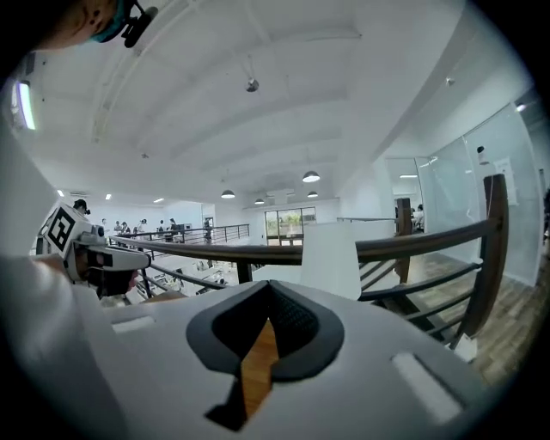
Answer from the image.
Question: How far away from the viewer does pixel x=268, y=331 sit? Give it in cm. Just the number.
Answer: 39.3

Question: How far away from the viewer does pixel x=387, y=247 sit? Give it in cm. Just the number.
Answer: 37.4

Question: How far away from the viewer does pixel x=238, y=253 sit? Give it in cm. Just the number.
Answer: 55.1

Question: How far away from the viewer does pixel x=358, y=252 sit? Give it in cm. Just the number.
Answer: 40.6

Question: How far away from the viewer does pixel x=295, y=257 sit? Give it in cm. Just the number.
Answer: 46.9

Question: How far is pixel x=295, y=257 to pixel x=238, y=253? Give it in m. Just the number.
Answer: 0.251

